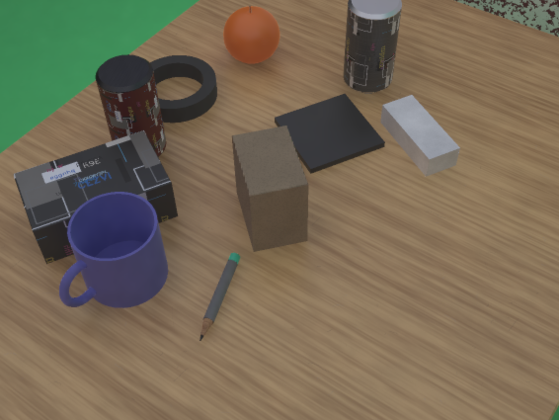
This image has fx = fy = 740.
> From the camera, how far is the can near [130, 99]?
84.0 cm
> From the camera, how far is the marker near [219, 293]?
77.9 cm
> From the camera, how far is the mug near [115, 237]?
82.8 cm
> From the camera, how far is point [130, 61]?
85.9 cm
